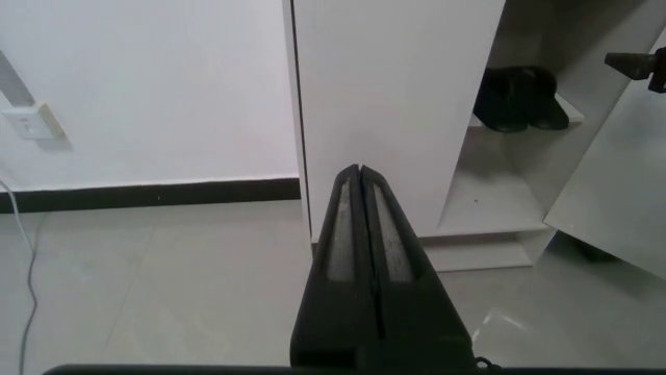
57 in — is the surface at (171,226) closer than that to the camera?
yes

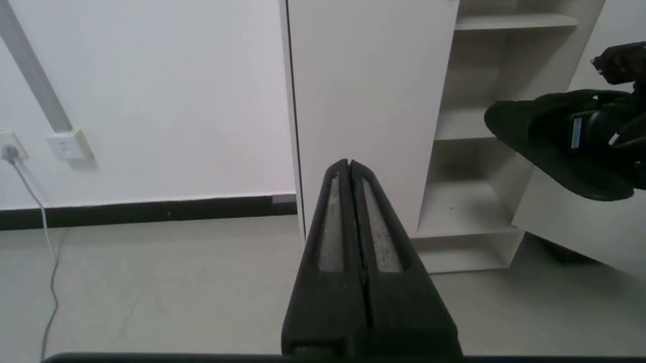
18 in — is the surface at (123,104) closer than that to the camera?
no

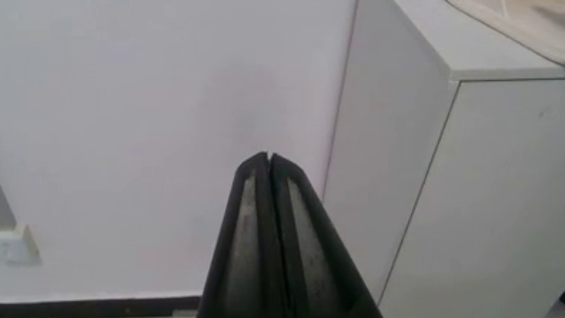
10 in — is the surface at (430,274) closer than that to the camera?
no

